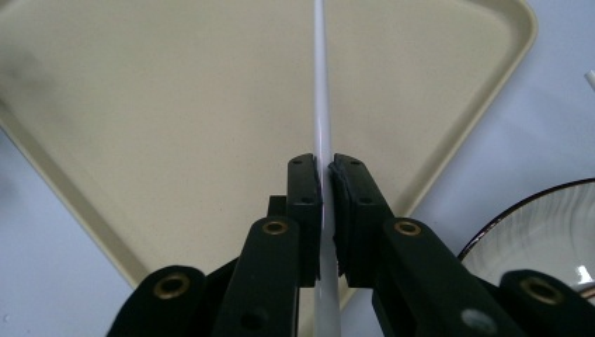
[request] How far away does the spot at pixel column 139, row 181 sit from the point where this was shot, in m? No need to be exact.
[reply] I'd estimate 0.24 meters.
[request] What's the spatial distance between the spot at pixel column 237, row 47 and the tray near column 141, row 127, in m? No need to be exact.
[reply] ~0.11 meters
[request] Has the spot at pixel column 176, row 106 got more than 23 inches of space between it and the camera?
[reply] No
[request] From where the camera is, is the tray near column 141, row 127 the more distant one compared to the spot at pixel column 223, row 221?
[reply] Yes
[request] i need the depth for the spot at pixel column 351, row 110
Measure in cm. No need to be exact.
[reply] The camera is 23 centimeters from the spot at pixel column 351, row 110.
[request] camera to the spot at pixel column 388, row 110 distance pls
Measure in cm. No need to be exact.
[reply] About 23 centimeters from the camera.
